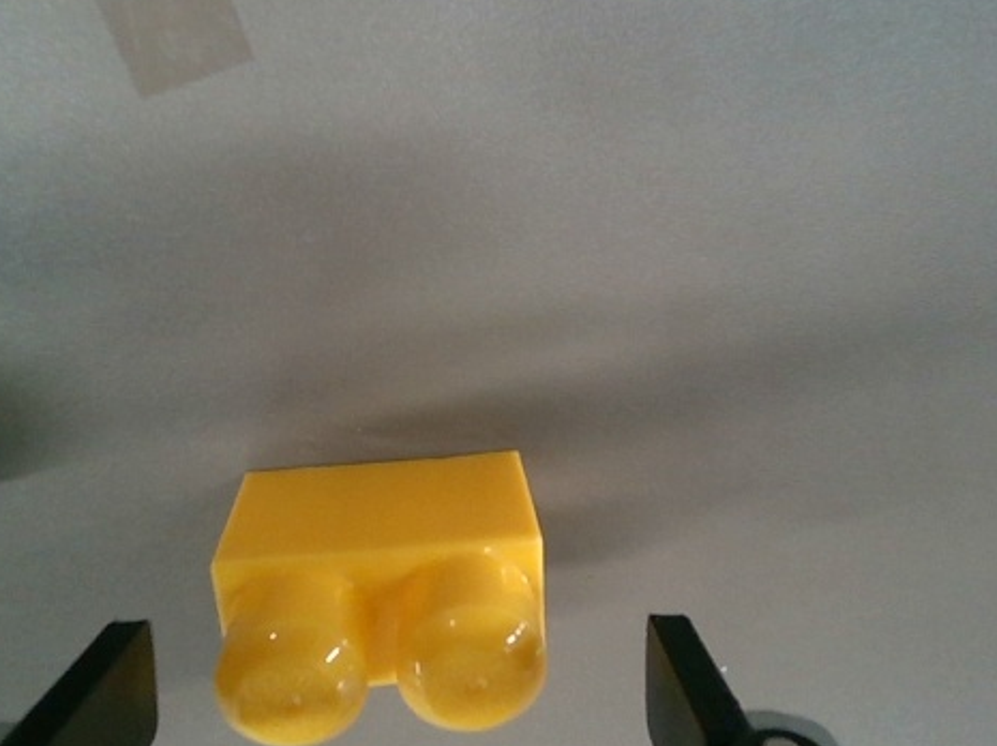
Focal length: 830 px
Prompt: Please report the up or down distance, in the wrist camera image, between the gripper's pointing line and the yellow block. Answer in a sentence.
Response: Shift 1.1 centimetres up to line up.

